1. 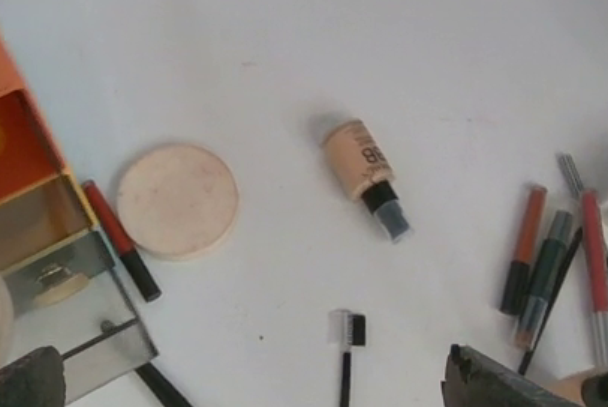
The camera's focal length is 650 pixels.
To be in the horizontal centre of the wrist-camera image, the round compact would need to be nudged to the right.
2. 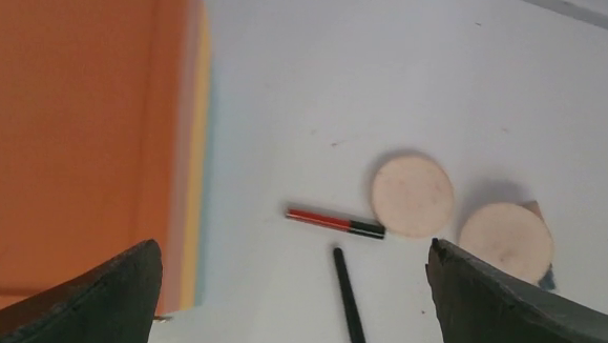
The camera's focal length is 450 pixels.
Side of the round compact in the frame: right.
